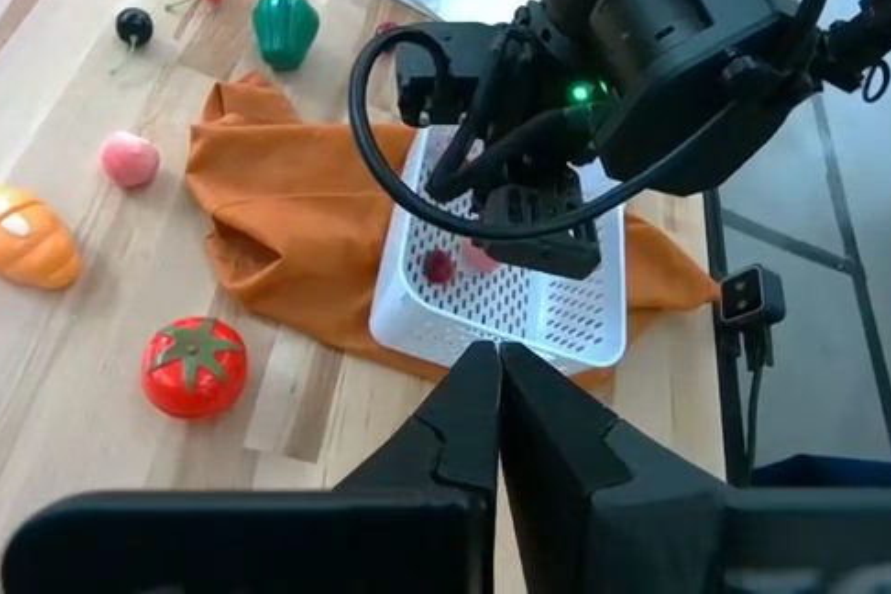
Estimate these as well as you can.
Operator: Suppose another picture is butted against this photo's right edge. Is the tomato located at (193,365) nearer that shared border than the opposite edge?
Robot: no
Operator: With image rows numbered from the top starting at zero, is the row number of the green pepper located at (285,26) larger than that of the tomato located at (193,365)?
Robot: no
